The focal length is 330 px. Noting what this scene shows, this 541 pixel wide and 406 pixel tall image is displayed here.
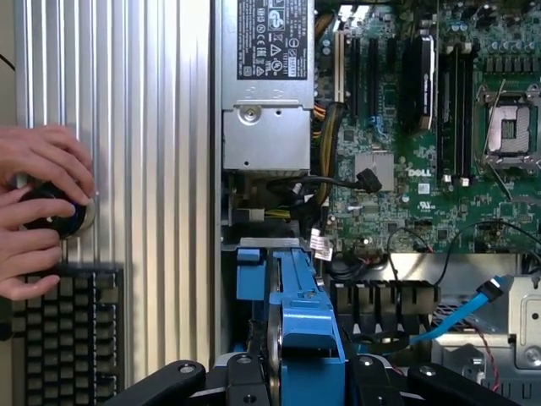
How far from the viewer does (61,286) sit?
38.2 cm

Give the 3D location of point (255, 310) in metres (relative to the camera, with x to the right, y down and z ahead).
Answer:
(-0.012, 0.087, 0.279)

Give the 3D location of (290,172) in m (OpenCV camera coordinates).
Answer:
(0.016, -0.027, 0.263)

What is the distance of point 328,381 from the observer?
100 millimetres

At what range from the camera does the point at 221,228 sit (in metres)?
0.246

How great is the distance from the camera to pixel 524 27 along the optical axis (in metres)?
0.378

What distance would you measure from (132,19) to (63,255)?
307mm

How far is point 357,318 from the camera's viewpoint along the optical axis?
31.5 centimetres

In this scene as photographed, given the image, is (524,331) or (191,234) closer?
(524,331)

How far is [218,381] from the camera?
0.314 feet

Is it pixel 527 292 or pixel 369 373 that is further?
pixel 527 292

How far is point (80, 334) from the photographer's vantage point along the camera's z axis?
381mm

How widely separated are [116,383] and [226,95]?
1.200 feet

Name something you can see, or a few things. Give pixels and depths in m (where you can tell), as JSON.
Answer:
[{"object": "keyboard", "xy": [58, 337], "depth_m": 0.387}, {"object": "ribbed worktop", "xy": [152, 170], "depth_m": 0.414}, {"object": "power-supply box", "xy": [266, 85], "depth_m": 0.239}, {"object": "disk", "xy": [274, 338]}]

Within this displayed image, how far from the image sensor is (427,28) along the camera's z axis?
1.053 feet

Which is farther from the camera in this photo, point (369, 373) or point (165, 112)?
point (165, 112)

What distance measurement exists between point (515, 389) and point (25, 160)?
527 mm

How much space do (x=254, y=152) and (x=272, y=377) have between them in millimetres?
167
